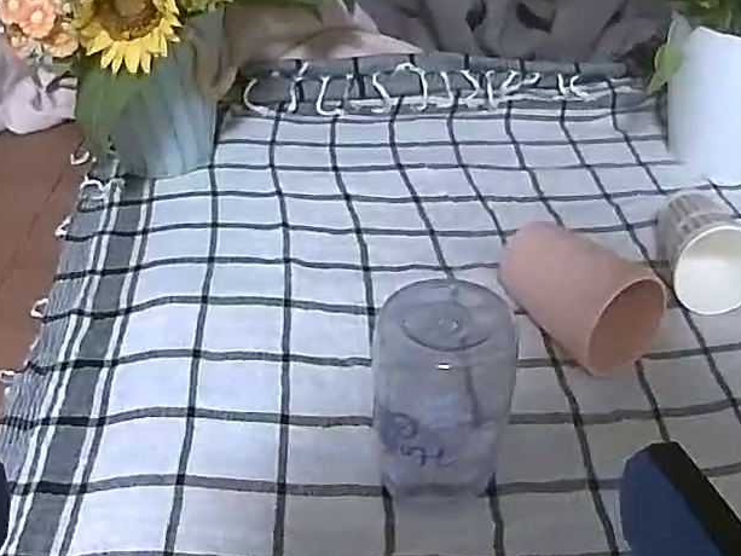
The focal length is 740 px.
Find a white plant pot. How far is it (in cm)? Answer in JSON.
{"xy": [735, 100], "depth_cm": 59.5}
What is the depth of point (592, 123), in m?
0.76
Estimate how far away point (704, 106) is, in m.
0.62
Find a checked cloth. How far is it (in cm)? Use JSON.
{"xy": [201, 386], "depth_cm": 47.5}
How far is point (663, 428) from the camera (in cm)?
41.6
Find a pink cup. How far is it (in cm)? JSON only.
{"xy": [584, 297], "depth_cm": 43.8}
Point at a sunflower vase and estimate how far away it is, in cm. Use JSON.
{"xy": [143, 22], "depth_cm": 54.6}
